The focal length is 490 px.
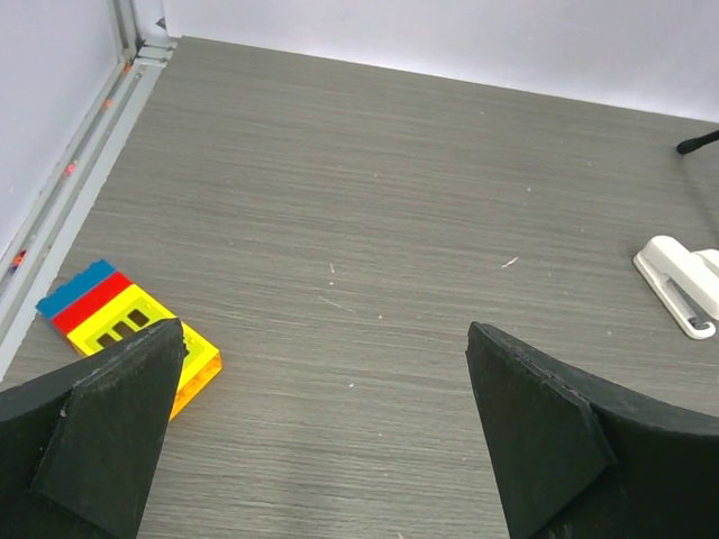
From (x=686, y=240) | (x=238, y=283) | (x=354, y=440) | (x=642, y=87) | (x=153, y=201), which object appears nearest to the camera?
(x=354, y=440)

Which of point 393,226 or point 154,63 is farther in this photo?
point 154,63

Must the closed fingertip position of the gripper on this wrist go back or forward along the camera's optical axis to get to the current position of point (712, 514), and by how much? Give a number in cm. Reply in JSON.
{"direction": "back", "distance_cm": 9.0}

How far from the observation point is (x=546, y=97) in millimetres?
712

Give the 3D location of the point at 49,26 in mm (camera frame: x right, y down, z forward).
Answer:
(-331, -260, 496)

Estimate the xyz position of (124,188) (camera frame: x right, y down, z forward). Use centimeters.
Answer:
(-24.2, -8.4, 48.4)

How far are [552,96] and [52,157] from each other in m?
0.670

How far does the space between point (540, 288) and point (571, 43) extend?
1.292 ft

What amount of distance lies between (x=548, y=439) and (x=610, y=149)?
2.189ft

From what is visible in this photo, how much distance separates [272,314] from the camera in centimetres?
42.7

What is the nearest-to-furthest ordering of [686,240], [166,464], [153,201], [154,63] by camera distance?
1. [166,464]
2. [153,201]
3. [686,240]
4. [154,63]

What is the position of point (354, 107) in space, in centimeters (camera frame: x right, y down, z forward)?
(-0.7, -20.9, 62.6)

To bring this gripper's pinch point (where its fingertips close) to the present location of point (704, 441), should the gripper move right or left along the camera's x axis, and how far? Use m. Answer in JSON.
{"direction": "right", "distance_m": 0.051}

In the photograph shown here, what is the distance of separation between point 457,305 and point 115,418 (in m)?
0.395

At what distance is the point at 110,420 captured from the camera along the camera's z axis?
3.84 inches

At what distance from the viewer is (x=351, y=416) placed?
1.262ft

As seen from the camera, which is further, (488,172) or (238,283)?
(488,172)

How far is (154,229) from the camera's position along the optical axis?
460mm

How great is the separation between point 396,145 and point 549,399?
53.0cm

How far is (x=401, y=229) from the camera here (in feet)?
1.679

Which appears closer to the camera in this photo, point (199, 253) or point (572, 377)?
point (572, 377)

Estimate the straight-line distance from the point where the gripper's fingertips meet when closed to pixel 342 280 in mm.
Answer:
312

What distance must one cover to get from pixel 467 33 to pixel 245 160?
1.206ft

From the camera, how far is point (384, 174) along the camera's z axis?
0.560 meters

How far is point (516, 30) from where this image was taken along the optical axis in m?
0.669

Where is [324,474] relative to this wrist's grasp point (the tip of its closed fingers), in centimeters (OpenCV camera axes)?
(-1.5, 13.2, 20.6)

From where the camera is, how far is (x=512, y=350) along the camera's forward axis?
0.116m
